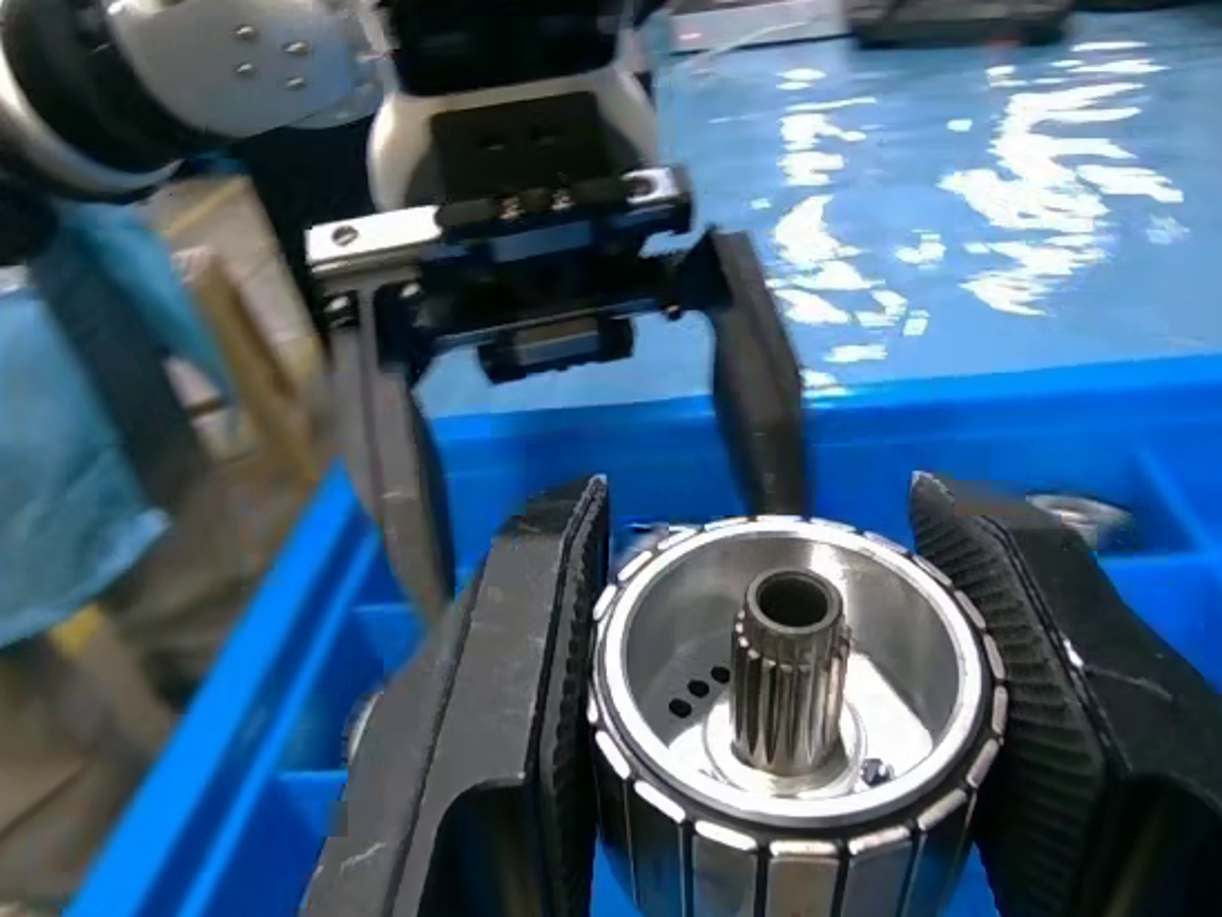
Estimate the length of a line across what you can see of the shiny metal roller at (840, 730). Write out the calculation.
Actual size ≈ 3.2 cm
Edges: (592, 730), (1002, 730)
Size in pixels = 1002 - 592 = 410 px
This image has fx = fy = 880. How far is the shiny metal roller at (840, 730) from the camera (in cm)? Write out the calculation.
Depth = focal length · actual size / size in pixels = 880 · 3.2 / 410 = 6.9 cm
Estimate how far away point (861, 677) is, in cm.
7.8
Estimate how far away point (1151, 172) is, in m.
0.525
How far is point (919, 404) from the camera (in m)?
0.244
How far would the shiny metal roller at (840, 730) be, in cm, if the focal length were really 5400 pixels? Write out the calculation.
Depth = focal length · actual size / size in pixels = 5400 · 3.2 / 410 = 42.1 cm
